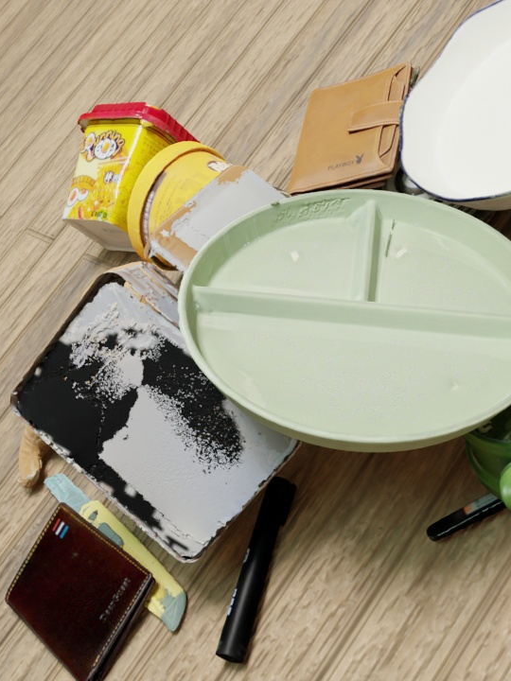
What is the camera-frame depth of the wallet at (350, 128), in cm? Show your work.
Edges: (285, 190), (416, 71)
Actual size parallel to the image plane ~ 15.5 cm
Size in pixels = sqrt((416 - 285)**2 + (190 - 71)**2) = 177 px
Focal length ~ 870 px
Depth = focal length * actual size / size in pixels = 870 * 15.5 / 177 = 76.2 cm
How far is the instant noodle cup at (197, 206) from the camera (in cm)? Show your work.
Edges: (137, 255), (254, 171)
Actual size parallel to the image plane ~ 12.6 cm
Size in pixels = sqrt((254 - 137)**2 + (255 - 171)**2) = 144 px
Depth = focal length * actual size / size in pixels = 870 * 12.6 / 144 = 76.1 cm
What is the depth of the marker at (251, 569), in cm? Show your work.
Edges: (284, 477), (229, 662)
Actual size parallel to the image plane ~ 13.5 cm
Size in pixels = sqrt((284 - 229)**2 + (662 - 477)**2) = 193 px
Depth = focal length * actual size / size in pixels = 870 * 13.5 / 193 = 60.9 cm
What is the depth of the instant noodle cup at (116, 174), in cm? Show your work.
Edges: (150, 105), (79, 231)
Actual size parallel to the image plane ~ 14.6 cm
Size in pixels = sqrt((150 - 79)**2 + (231 - 105)**2) = 145 px
Depth = focal length * actual size / size in pixels = 870 * 14.6 / 145 = 87.6 cm
